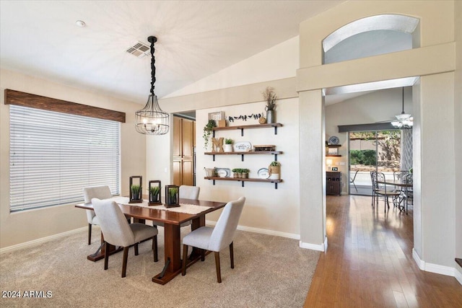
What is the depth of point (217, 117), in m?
4.523
